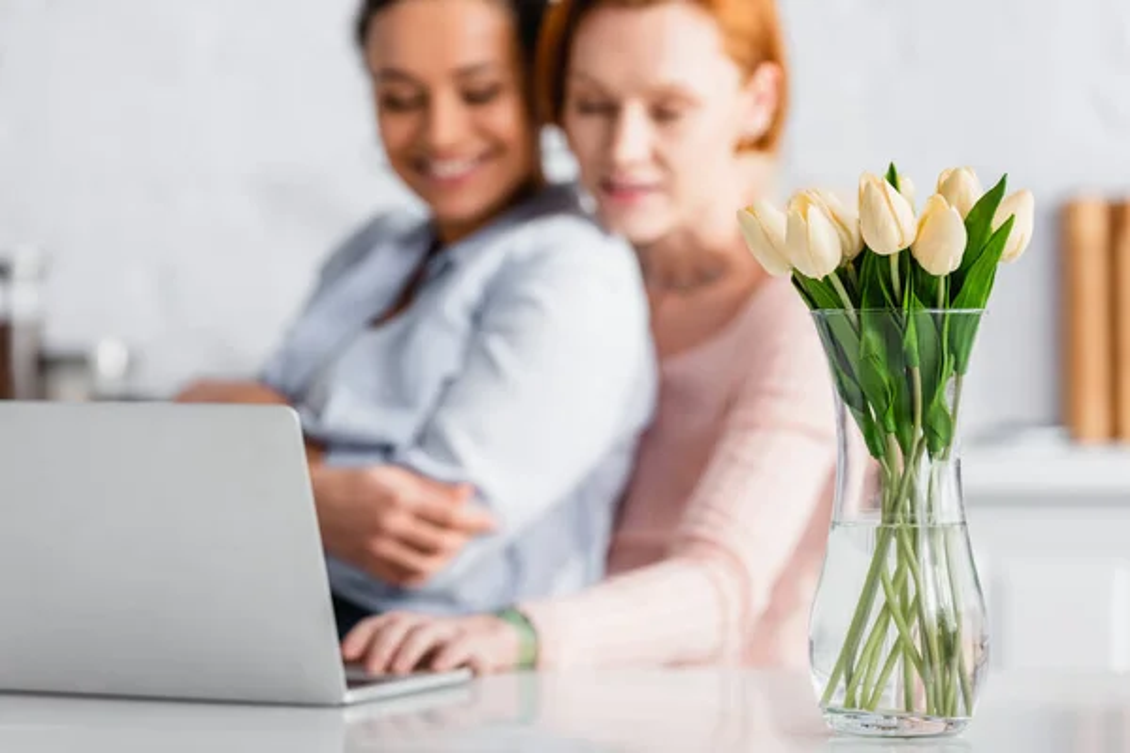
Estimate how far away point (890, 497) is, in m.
2.085
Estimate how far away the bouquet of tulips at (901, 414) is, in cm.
208.1
